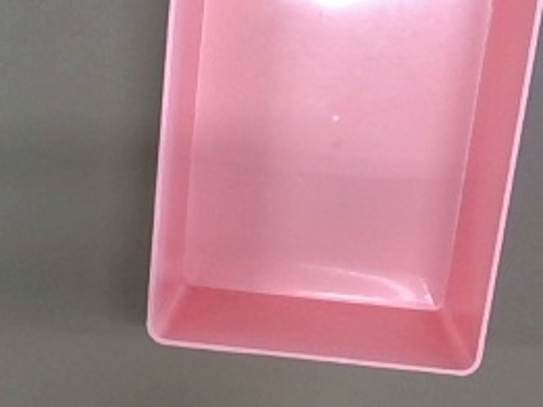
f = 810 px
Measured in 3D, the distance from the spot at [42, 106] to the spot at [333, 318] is 11 inches.
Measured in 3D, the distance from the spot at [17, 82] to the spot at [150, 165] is 5 inches.
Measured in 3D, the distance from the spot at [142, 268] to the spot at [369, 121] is 9 inches.
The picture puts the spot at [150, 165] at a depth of 26 inches.
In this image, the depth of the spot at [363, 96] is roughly 25 inches.
